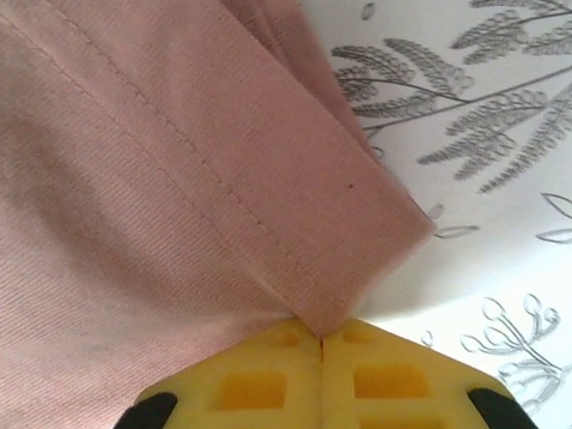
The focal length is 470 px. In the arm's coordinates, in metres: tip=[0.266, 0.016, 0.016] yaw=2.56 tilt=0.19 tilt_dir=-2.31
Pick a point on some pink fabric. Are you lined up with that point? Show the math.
Pink fabric: at (158, 183)
Going straight down, the gripper lands at: (319, 322)
Offset right in the image ≈ -0.030 m
Offset up in the image ≈ 0.033 m
Image right, in the arm's axes = (cos(yaw), sin(yaw)) = (cos(2.56), sin(2.56)) = (-0.836, 0.549)
Image up, in the arm's axes = (-sin(yaw), cos(yaw)) = (-0.549, -0.836)
Move = offset right × image right + offset up × image up = -0.030 × (-0.836, 0.549) + 0.033 × (-0.549, -0.836) = (0.007, -0.044) m
Target = tip + move = (0.266, 0.016) + (0.007, -0.044) = (0.273, -0.028) m
Length of the move = √(0.007² + (-0.044)²) = 0.045 m
Lined up (within 0.02 m)? 0.045 ≥ 0.02, so no
